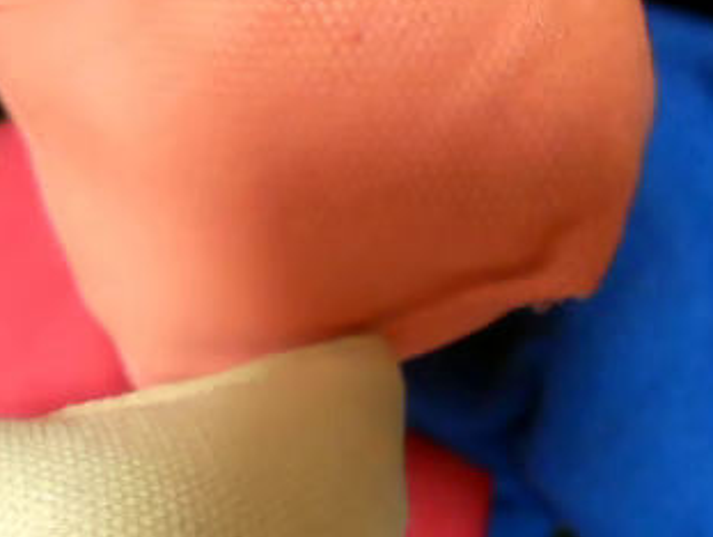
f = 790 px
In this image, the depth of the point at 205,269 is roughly 79 mm.
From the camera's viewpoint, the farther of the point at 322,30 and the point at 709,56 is the point at 709,56.
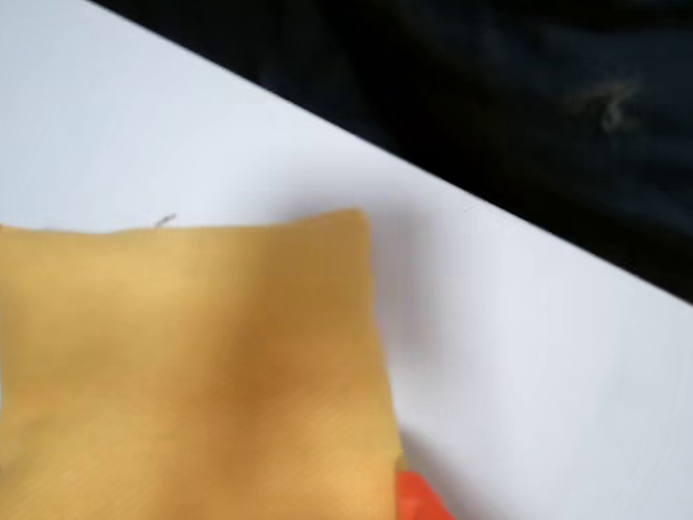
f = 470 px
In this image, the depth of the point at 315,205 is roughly 144 mm.
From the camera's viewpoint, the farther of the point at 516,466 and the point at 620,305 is the point at 620,305.
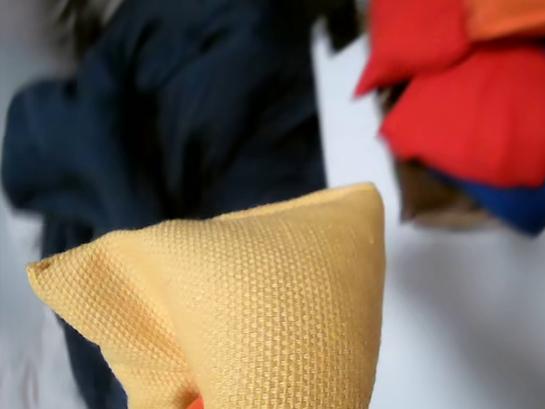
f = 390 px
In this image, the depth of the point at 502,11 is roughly 141 mm.
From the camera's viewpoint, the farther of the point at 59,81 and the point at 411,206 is the point at 59,81.
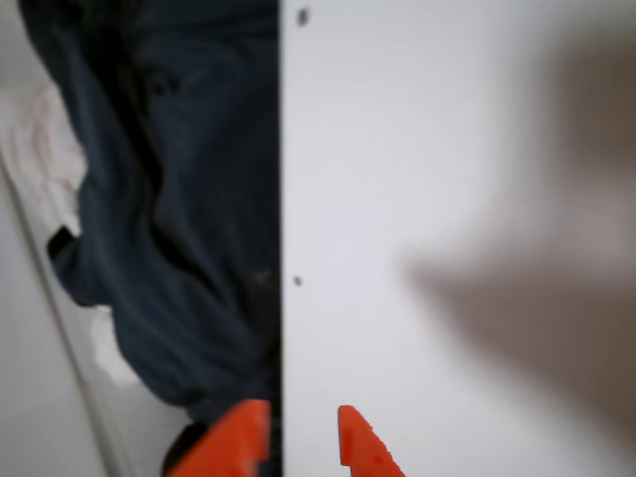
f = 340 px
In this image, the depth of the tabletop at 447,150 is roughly 131 mm.
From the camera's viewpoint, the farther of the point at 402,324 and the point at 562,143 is the point at 402,324.
